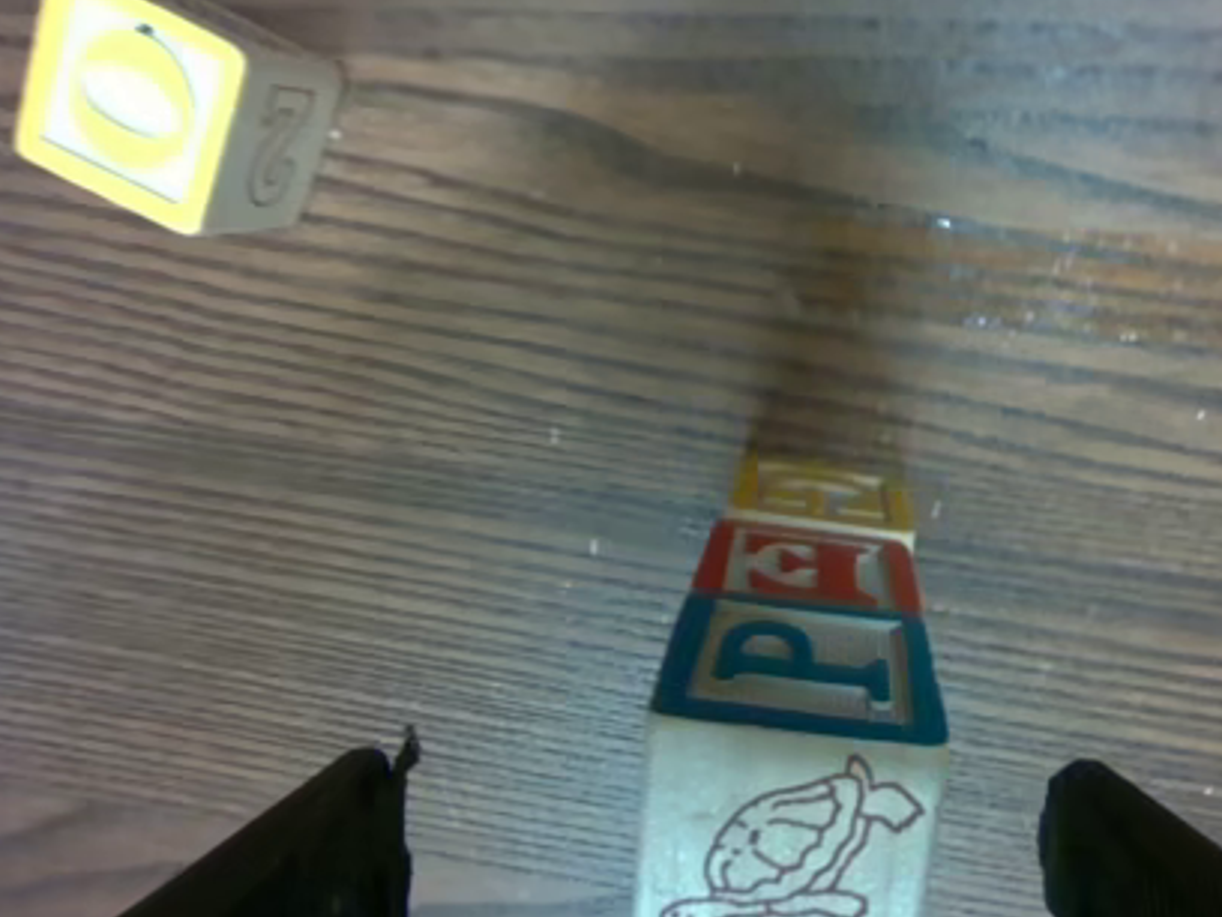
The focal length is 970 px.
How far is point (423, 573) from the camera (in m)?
0.192
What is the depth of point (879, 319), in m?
0.171
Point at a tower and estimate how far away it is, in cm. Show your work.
Pixel: (798, 726)
Opposite edges: (650, 707), (944, 743)
Size in the image = √((944 - 650)² + (743 - 707)²) = 296 px
Actual size ≈ 2.8 cm
Distance from the camera = focal length · actual size / size in the image = 970 · 2.8 / 296 = 9.2 cm
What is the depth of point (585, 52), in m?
0.163
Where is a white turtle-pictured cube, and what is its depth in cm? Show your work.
Pixel: (798, 873)
Opposite edges: (648, 776), (936, 810)
Size in the image = √((936 - 648)² + (810 - 776)²) = 290 px
Actual size ≈ 2.8 cm
Distance from the camera = focal length · actual size / size in the image = 970 · 2.8 / 290 = 9.4 cm
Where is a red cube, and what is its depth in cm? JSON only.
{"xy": [813, 564], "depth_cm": 13.3}
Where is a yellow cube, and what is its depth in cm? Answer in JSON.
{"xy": [822, 480], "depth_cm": 17.1}
